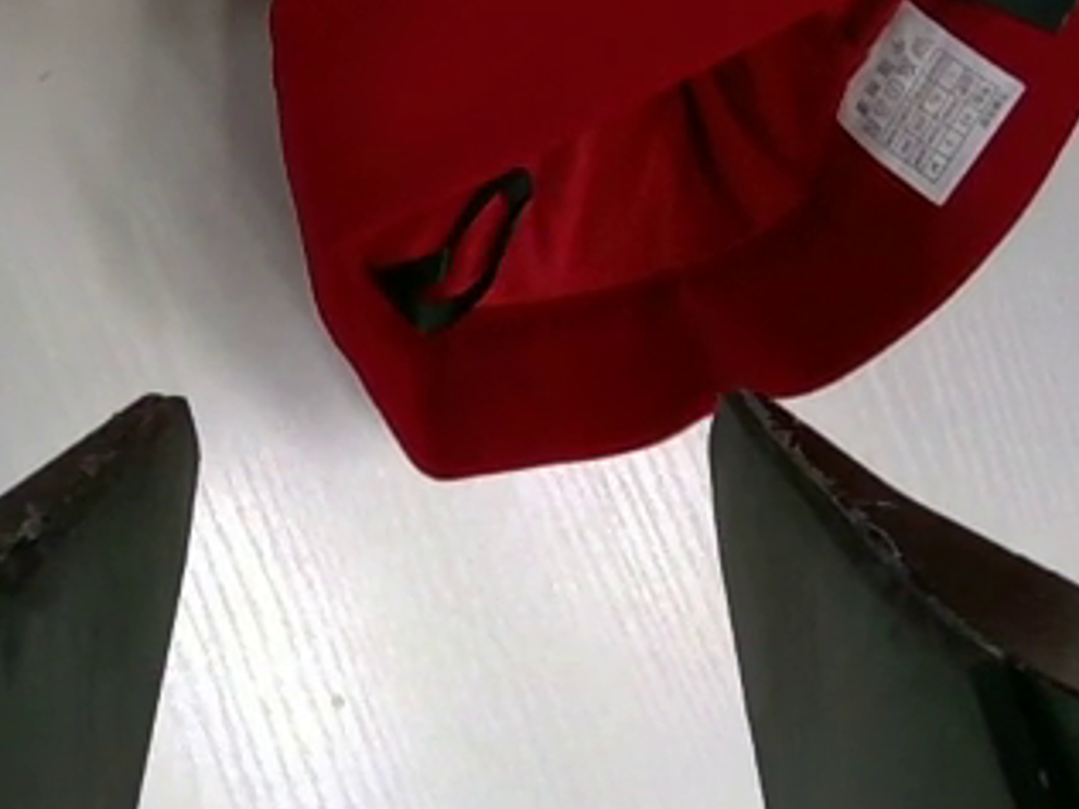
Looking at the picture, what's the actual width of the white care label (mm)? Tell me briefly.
Something like 28 mm.
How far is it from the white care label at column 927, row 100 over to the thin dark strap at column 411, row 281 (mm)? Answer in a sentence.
I'd say 111 mm.
